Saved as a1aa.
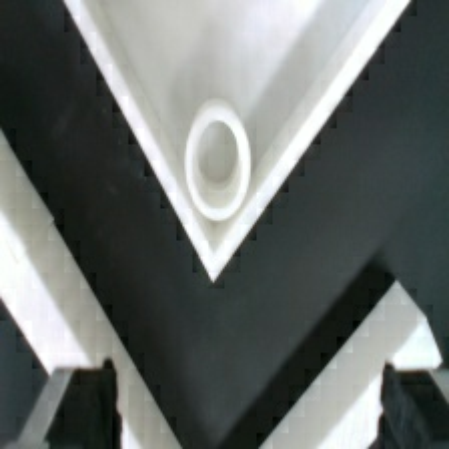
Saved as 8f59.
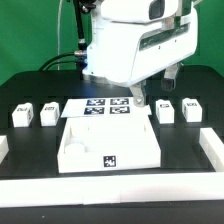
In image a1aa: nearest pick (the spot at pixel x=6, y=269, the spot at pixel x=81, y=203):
the spot at pixel x=6, y=269
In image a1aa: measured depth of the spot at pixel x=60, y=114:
6.9 inches
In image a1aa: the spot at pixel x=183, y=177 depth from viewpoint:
6.9 inches
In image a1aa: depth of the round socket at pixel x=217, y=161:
7.2 inches
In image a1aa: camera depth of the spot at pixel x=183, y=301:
7.8 inches
